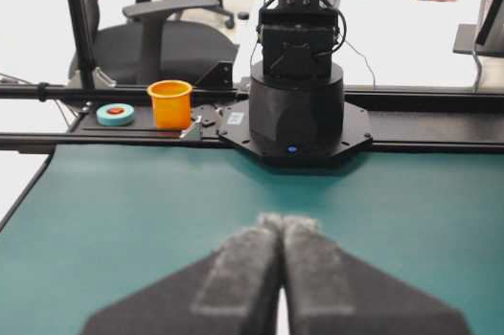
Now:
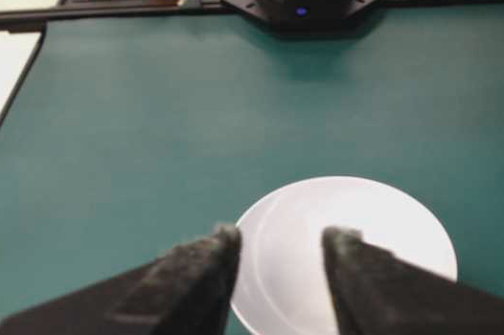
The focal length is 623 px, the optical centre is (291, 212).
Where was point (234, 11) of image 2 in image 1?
[230, 145]
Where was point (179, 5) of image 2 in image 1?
[181, 137]
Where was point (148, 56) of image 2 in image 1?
[147, 179]
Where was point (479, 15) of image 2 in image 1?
[452, 164]
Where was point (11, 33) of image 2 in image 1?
[20, 153]
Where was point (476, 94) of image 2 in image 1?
[450, 228]
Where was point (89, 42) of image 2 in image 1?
[93, 164]
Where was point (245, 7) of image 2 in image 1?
[241, 142]
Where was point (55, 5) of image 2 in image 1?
[64, 132]
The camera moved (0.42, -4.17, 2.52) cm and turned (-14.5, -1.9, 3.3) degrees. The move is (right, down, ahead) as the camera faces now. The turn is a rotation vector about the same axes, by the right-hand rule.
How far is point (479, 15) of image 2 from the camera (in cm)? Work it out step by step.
Same point in image 1: (452, 164)
Lens distortion: small
Corrected for the turn = (452, 164) rotated by (14.5, 1.9, -3.3) degrees = (476, -13)
Shift in y = -13 - 15 = -28 px
Pixels from centre = -13 - 212 = -225 px
Depth = (focal length * move down - pixels from centre * move ahead) / shift = (623 * (-4.17) - (-225) * 2.52) / (-28) = (-2597.91 - (-567)) / (-28) = -2030.91 / (-28) = 72.5 cm
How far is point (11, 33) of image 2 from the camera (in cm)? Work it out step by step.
Same point in image 1: (20, 153)
Lens distortion: small
Corrected for the turn = (20, 153) rotated by (14.5, 1.9, -3.3) degrees = (23, 5)
Shift in y = 5 - 33 = -28 px
Pixels from centre = 5 - 212 = -207 px
Depth = (focal length * move down - pixels from centre * move ahead) / shift = (623 * (-4.17) - (-207) * 2.52) / (-28) = (-2597.91 - (-521.64)) / (-28) = -2076.27 / (-28) = 74.2 cm
